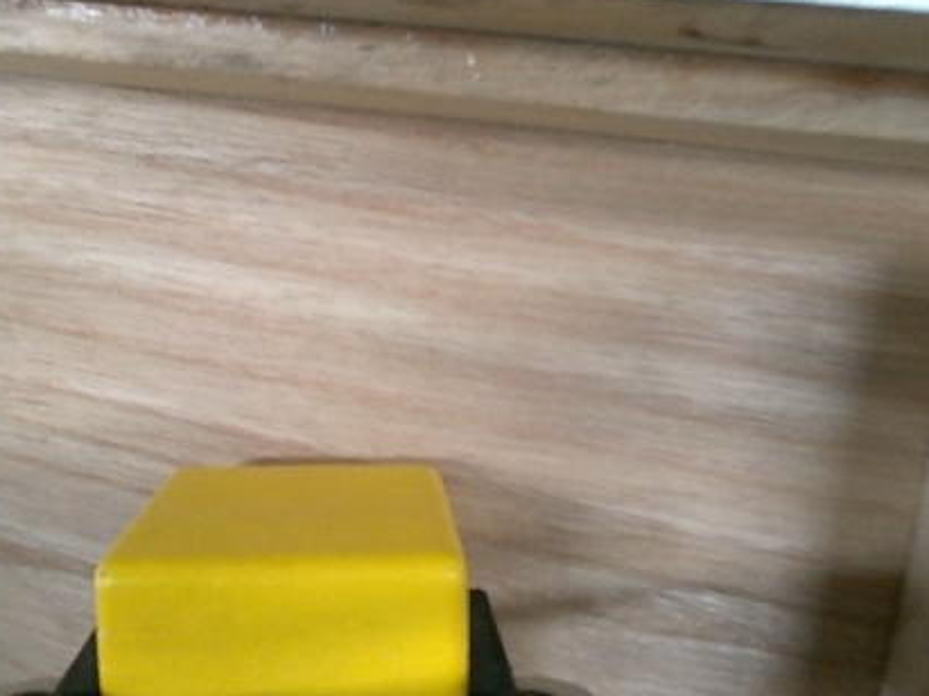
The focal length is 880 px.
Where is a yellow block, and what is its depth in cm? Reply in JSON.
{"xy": [285, 611], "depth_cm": 11.2}
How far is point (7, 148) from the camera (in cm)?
17.5
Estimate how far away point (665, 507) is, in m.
0.166
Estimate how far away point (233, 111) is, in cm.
16.6
